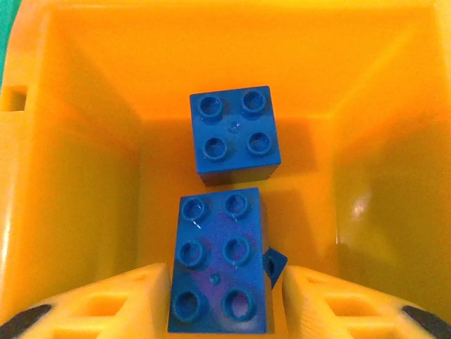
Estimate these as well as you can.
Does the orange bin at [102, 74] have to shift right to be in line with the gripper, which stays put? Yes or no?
yes
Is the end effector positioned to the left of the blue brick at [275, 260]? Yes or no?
yes
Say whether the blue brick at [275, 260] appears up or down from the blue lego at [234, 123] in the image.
down
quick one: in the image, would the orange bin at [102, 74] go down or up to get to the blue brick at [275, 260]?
down
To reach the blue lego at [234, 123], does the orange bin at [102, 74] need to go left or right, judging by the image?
right
